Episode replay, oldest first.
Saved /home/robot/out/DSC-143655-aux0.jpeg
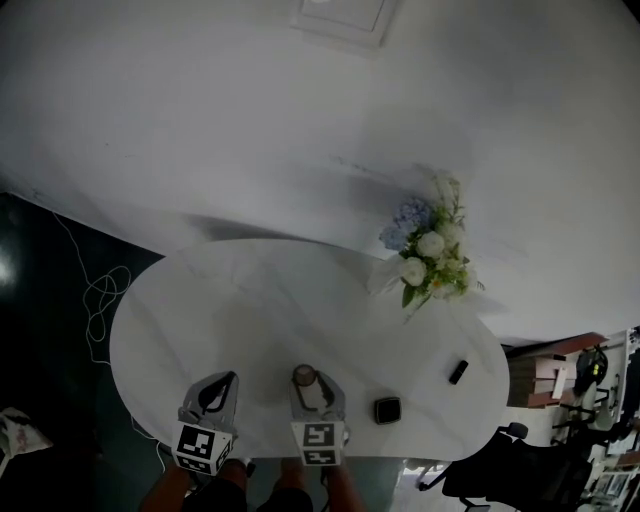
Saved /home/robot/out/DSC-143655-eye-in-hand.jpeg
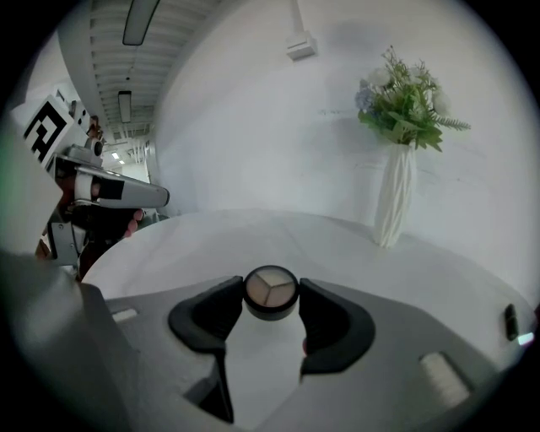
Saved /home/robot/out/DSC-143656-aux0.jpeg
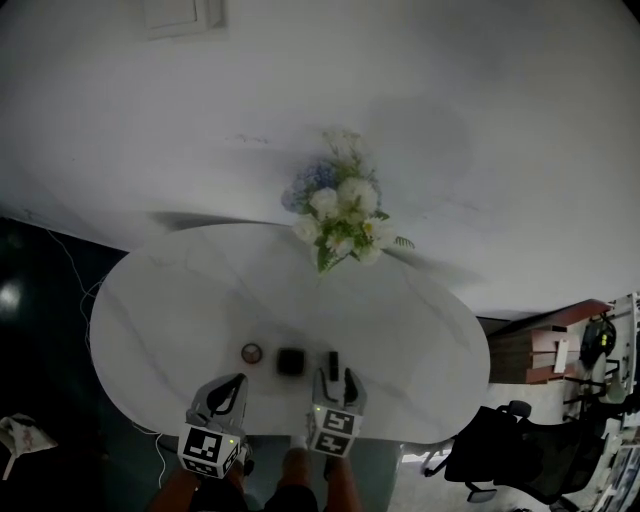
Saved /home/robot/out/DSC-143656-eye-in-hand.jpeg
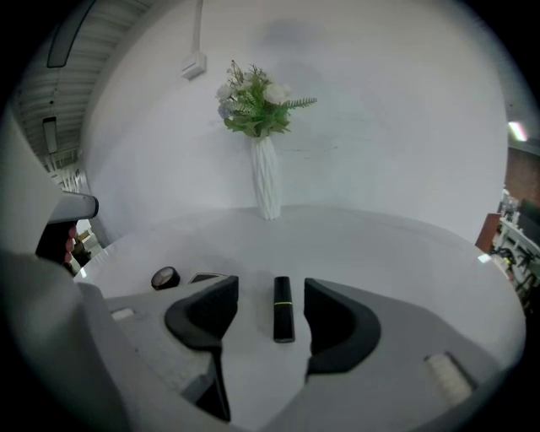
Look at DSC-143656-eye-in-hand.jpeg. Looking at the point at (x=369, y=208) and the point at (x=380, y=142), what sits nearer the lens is the point at (x=380, y=142).
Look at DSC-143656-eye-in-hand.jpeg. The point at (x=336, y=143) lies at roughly 320 millimeters from the camera.
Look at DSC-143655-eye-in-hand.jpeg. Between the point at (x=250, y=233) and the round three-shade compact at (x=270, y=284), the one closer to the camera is the round three-shade compact at (x=270, y=284).
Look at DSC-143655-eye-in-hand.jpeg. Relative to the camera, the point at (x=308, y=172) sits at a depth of 378 millimeters.
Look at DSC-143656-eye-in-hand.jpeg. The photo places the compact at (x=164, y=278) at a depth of 158 millimeters.
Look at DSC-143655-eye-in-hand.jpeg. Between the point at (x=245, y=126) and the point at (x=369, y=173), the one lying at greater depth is the point at (x=245, y=126).
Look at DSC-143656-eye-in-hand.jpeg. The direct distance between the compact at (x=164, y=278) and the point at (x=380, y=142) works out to 611 millimeters.
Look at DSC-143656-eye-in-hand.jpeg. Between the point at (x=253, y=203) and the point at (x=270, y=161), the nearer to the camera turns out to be the point at (x=270, y=161).
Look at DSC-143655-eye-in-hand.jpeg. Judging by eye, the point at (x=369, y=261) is 193 millimeters from the camera.
